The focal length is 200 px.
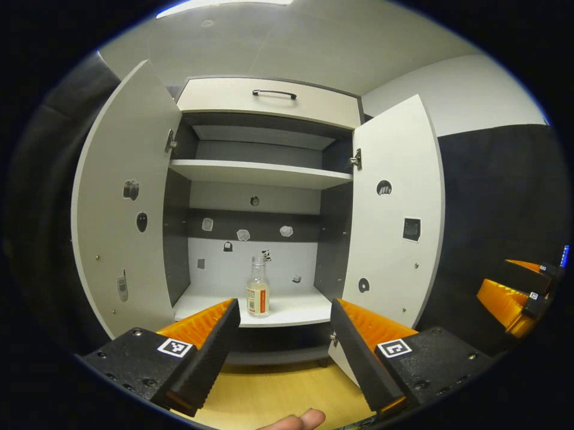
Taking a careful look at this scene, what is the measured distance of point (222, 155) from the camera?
656 mm

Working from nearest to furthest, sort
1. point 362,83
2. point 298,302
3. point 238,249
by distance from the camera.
point 298,302
point 238,249
point 362,83

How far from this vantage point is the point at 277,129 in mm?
508

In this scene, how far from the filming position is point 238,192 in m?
0.663

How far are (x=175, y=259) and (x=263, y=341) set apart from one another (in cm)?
43.9

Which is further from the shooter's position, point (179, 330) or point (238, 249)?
point (238, 249)

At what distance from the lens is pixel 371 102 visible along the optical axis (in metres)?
1.632

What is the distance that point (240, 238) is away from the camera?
25.80 inches

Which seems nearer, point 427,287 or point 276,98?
point 427,287

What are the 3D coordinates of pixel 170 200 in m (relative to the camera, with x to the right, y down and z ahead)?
(-0.305, -0.043, 0.434)

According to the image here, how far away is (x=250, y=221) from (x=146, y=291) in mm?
450

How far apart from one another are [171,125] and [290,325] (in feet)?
2.058

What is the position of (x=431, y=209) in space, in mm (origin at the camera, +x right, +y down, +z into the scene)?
(216, -10, 225)

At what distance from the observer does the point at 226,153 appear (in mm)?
658

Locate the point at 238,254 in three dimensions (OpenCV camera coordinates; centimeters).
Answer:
(-17.4, 15.8, 65.2)

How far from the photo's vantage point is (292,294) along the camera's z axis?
630 millimetres

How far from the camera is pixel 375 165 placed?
0.371m

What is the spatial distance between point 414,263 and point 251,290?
0.372 metres

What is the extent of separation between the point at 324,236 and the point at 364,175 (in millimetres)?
310

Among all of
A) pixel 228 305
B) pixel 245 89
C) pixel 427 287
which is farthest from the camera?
pixel 245 89

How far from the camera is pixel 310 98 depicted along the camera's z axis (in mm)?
425

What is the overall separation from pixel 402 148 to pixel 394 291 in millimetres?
296

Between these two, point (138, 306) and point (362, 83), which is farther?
point (362, 83)
